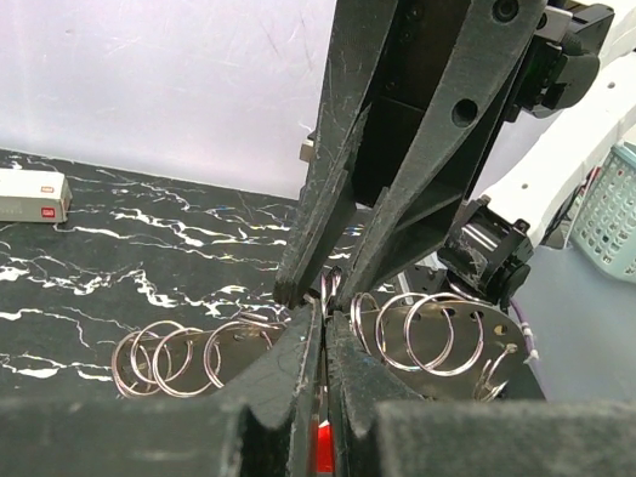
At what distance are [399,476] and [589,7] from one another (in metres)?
0.353

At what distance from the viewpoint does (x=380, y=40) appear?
0.528 ft

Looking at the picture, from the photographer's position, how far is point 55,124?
0.655 meters

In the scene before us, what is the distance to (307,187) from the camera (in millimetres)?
158

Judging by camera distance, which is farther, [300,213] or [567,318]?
[567,318]

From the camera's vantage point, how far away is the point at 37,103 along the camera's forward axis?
63.8cm

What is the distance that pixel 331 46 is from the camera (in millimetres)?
164

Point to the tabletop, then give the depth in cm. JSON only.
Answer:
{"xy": [72, 283], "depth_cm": 46.0}

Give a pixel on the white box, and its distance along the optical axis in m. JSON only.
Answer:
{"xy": [4, 193], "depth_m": 0.496}

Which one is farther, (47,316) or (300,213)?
(47,316)

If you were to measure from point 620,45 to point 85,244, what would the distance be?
1.694 ft

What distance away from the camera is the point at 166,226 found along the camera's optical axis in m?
0.572

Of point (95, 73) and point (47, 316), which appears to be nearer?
point (47, 316)

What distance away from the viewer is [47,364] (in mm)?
381

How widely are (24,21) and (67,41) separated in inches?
1.89

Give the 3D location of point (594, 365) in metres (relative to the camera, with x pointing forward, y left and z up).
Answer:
(0.549, -0.329, -0.152)

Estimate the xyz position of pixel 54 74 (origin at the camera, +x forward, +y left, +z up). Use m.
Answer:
(0.620, 0.337, 0.209)

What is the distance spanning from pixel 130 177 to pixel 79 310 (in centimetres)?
25.2

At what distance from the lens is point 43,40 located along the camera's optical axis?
23.53 inches
